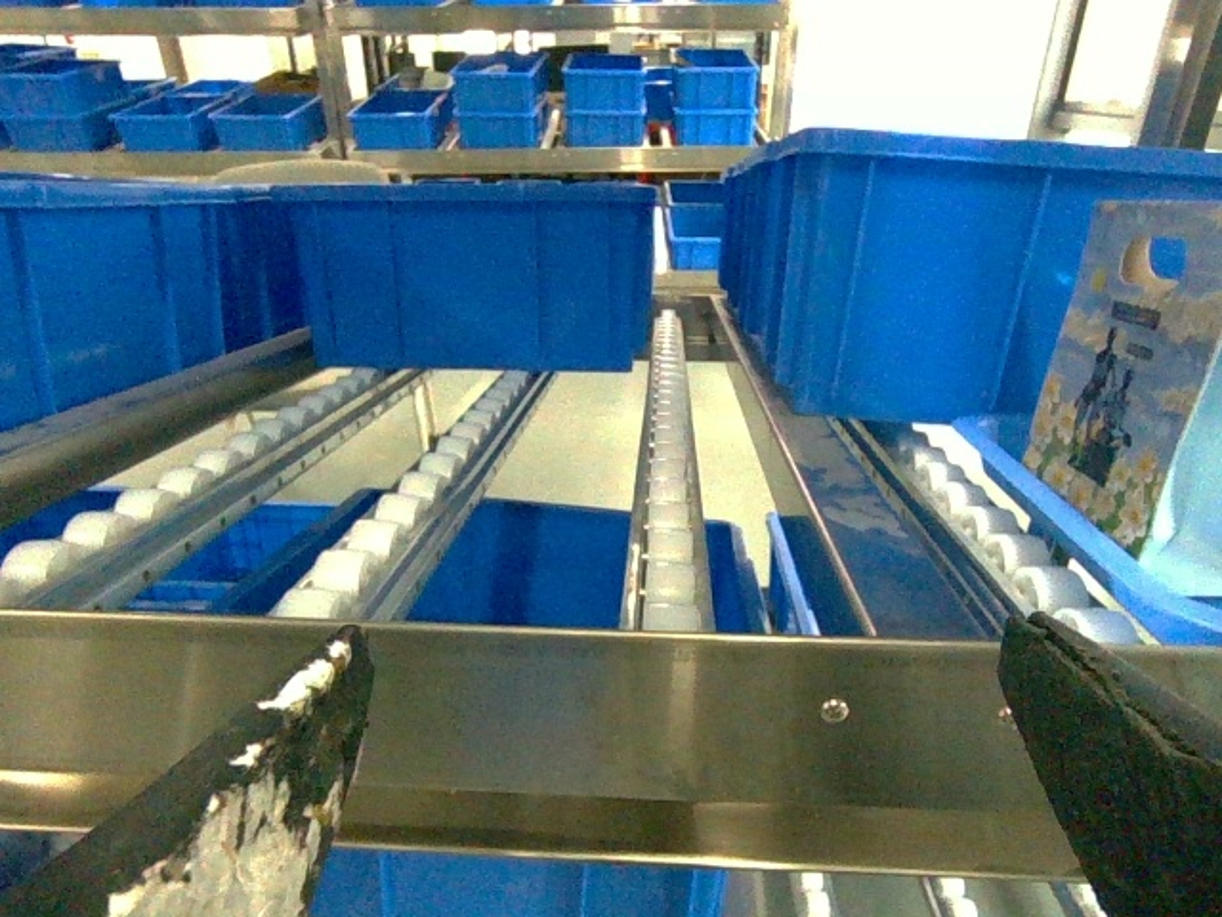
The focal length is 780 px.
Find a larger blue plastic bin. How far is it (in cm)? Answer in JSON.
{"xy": [524, 276], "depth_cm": 69.6}
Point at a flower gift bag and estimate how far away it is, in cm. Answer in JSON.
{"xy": [1127, 428], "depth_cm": 33.4}
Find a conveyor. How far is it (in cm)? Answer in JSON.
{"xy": [854, 755], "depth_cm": 25.7}
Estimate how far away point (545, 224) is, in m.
0.680
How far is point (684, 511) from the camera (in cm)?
42.1
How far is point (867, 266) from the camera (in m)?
0.458
